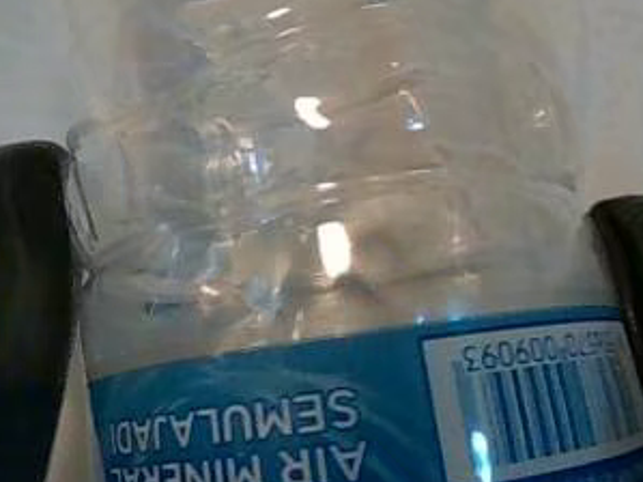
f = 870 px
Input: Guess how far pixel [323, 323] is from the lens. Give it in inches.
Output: ~3.0 in
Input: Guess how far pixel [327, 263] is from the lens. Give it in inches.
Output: ~3.1 in
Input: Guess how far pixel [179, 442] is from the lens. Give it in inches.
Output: ~2.8 in
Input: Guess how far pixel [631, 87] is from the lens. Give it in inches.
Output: ~4.8 in
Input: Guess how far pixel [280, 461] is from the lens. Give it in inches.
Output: ~2.7 in
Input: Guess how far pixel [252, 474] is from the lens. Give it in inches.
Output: ~2.7 in
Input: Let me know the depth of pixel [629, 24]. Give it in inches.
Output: ~4.9 in
